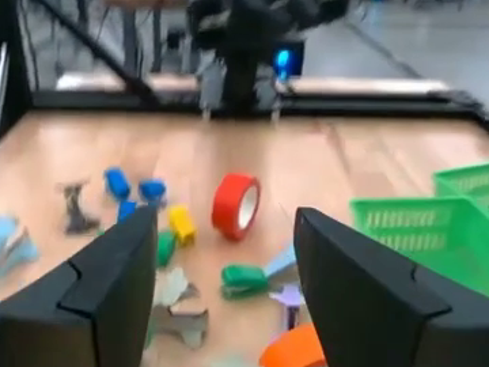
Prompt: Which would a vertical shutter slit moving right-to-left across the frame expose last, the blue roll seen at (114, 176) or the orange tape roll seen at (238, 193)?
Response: The blue roll.

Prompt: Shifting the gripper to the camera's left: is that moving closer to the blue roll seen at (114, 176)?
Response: Yes.

